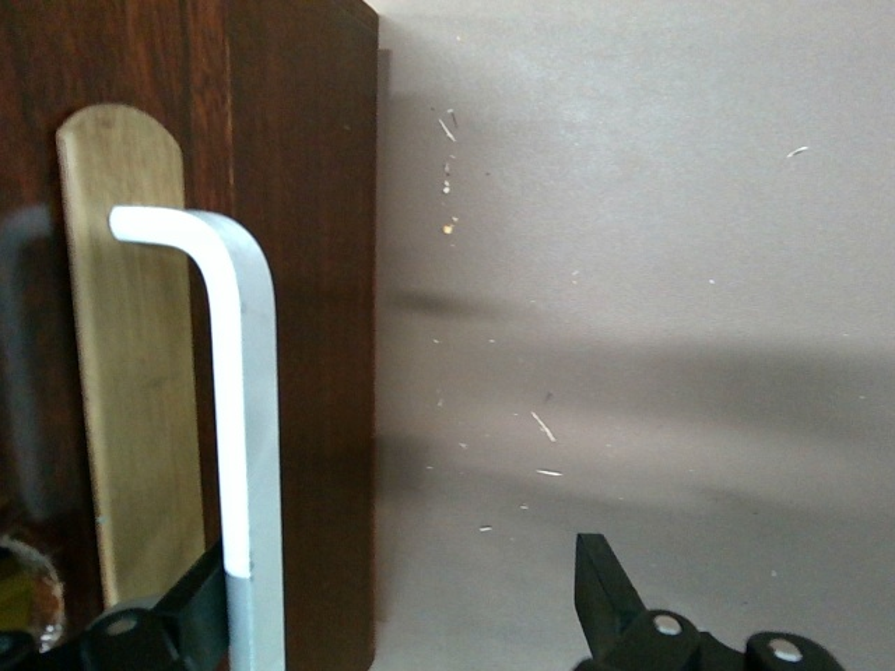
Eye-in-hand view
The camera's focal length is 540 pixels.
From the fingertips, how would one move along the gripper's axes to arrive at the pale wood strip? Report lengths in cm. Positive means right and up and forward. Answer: -6.9, +6.3, -2.6
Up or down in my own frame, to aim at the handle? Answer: up
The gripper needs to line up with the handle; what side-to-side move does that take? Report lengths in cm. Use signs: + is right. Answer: -3.4
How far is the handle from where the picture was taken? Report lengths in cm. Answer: 11.9
